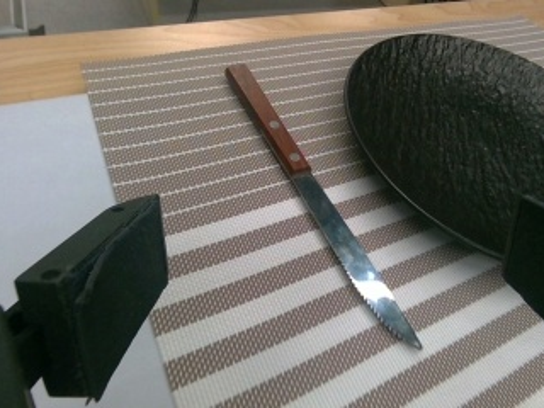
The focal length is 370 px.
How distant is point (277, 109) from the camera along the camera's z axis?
0.816 ft

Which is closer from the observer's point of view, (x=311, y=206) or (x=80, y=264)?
(x=80, y=264)

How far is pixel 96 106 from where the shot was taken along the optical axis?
0.752 feet

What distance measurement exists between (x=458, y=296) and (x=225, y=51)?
22.9cm

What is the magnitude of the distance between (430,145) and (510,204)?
0.195 ft

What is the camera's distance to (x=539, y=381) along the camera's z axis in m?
0.163

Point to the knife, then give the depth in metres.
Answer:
[318, 199], 0.203 metres

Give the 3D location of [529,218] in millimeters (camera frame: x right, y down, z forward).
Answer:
(62, 3, 85)

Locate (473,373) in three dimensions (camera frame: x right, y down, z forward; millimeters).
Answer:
(92, 77, 162)

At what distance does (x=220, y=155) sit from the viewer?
219 mm

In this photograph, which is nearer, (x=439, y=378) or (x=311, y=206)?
(x=439, y=378)

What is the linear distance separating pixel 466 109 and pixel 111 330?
0.272 meters

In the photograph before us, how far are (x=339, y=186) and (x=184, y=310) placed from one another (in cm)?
10.9

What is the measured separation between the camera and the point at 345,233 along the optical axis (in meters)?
0.193

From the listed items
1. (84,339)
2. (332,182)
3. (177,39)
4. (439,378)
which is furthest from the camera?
(177,39)

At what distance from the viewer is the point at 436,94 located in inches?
10.40

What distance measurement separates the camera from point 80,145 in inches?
8.30

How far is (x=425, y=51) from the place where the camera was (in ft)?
0.914

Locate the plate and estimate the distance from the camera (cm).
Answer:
(497,128), 25.3 cm
